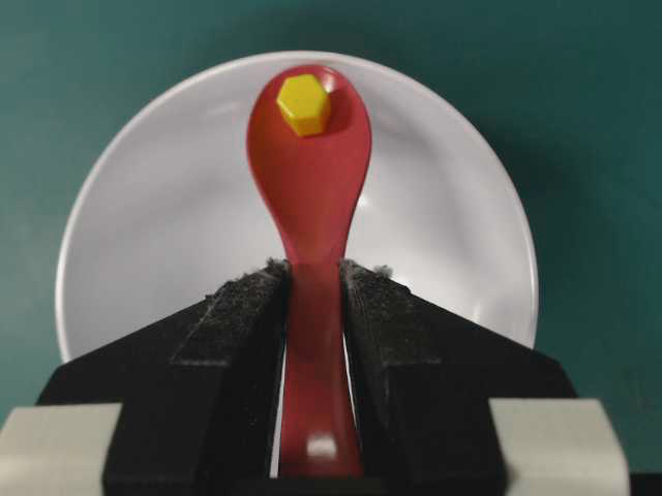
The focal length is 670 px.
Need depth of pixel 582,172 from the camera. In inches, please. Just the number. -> 10.4
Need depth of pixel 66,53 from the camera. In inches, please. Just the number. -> 11.9
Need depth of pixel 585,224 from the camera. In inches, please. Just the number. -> 10.3
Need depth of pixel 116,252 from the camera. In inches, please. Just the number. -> 9.3
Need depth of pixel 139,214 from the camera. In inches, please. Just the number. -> 9.4
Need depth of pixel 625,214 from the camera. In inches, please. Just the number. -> 10.3
